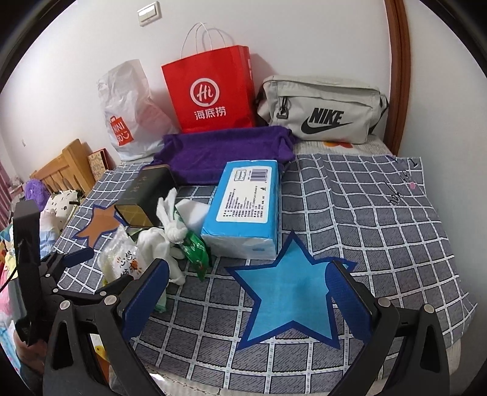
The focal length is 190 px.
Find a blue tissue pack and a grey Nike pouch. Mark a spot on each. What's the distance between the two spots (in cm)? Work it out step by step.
Blue tissue pack: pixel (240, 221), depth ≈ 22.6 cm
Grey Nike pouch: pixel (318, 107), depth ≈ 40.3 cm
Gap in the image plane ≈ 32.8 cm
Depth gap = 40.3 - 22.6 = 17.7 cm
Distance = √(gap in the image plane² + depth gap²) = √(32.8² + 17.7²) = 37.3 cm
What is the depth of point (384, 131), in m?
0.521
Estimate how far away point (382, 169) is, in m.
0.352
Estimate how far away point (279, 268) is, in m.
0.231
